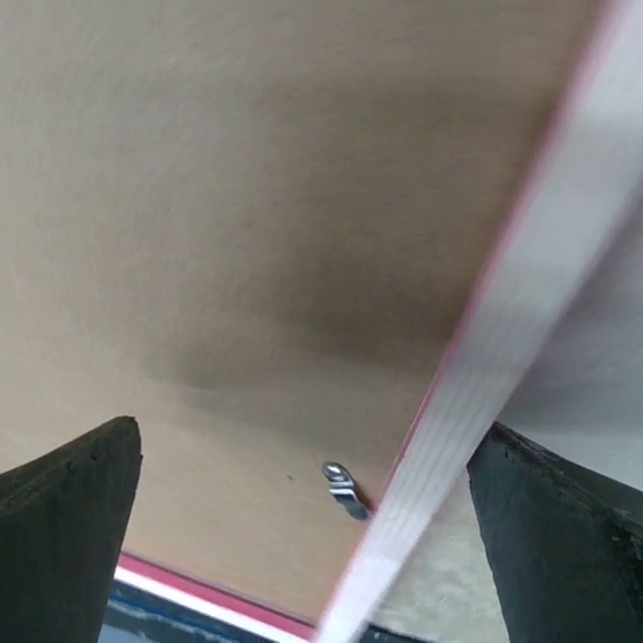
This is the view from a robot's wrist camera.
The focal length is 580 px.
Hey, is the hand aimed at the small metal clip at pixel 340,482 to within about 24mm? (Y/N)
N
Tell me how much farther the gripper must advance to line up with the small metal clip at pixel 340,482. [millimeters] Tell me briefly.
Roughly 12mm ahead of the tips.
